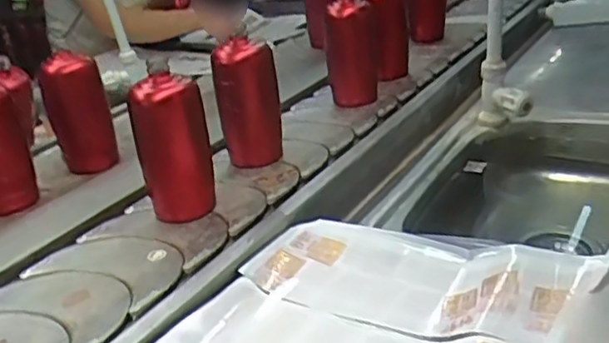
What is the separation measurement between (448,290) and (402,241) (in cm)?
7.7

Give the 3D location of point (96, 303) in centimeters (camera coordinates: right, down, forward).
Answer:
(-20.4, 12.9, 63.2)

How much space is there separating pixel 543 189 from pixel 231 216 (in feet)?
1.434

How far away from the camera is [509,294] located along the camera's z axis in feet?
1.802

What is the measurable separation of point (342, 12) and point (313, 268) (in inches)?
22.97

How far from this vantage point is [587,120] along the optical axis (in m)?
0.990

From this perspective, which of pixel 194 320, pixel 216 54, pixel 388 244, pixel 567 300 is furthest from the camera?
pixel 216 54

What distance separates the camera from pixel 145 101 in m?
0.745

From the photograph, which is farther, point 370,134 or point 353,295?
point 370,134

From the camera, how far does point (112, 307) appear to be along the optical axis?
618 mm

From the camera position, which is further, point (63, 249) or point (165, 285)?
point (63, 249)

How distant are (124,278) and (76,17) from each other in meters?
1.390

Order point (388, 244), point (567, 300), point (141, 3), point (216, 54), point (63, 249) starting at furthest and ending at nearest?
point (141, 3) → point (216, 54) → point (63, 249) → point (388, 244) → point (567, 300)

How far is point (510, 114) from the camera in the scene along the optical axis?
3.293 ft

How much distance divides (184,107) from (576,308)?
1.486 feet

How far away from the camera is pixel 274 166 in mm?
903

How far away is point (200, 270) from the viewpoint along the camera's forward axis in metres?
0.668

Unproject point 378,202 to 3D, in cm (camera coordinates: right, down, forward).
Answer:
(9.5, 4.0, 83.1)

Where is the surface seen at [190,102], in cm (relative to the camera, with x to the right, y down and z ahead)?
(-13.0, -7.8, 73.3)

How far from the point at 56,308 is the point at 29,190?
286 millimetres

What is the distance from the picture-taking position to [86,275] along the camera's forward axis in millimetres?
691

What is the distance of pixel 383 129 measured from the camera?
1.003 metres

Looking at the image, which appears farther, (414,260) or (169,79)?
(169,79)
